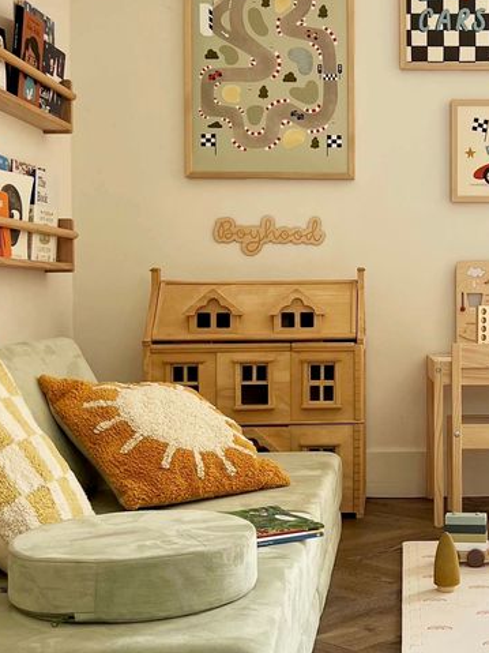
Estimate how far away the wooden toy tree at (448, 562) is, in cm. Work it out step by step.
Edges: (447, 533), (446, 592)
Physical size ≈ 15.4 cm
Size in pixels = √((447 - 446)² + (592 - 533)²) = 59 px
Focal length ≈ 1130 px
Depth = focal length · physical size / size in pixels = 1130 · 15.4 / 59 = 294.9 cm
